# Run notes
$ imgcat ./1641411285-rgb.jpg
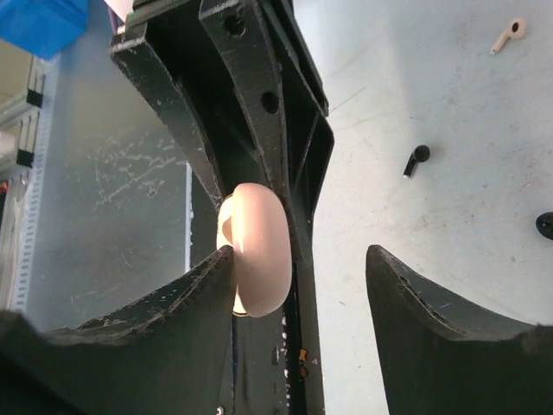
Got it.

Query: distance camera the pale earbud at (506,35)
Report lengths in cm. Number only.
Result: 29.5
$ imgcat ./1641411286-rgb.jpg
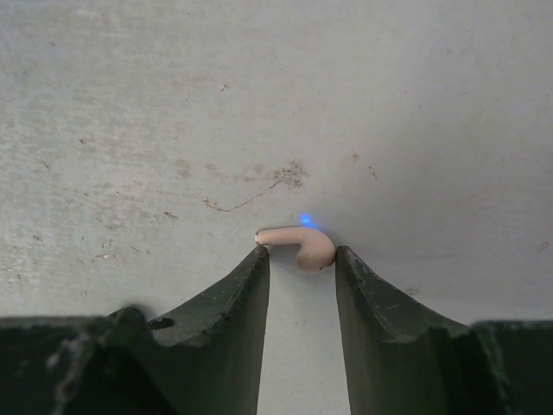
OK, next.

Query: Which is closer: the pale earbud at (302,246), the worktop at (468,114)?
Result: worktop
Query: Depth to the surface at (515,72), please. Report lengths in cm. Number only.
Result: 11.3
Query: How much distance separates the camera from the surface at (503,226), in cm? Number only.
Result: 13.6
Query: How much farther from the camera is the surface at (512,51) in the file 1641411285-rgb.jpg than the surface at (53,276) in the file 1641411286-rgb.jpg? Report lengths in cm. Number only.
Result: 12.3
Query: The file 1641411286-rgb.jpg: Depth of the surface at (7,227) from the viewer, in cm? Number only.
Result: 16.6
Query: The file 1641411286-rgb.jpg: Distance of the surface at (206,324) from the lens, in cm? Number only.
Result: 7.5
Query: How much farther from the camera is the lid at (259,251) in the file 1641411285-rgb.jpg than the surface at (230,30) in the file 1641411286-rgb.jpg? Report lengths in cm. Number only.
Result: 2.5
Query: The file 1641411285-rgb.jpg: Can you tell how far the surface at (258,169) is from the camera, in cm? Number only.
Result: 21.9
